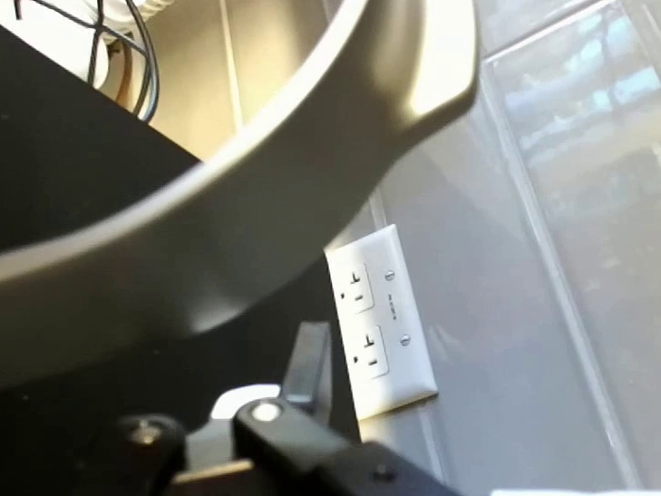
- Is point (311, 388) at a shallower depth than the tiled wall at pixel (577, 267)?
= Yes
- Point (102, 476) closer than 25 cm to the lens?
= Yes
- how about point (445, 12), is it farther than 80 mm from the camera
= Yes
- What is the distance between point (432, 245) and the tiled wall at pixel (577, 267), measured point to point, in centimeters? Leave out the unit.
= 9.8
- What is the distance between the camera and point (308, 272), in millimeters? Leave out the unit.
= 307
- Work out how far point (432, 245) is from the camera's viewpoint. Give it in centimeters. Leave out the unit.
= 44.3
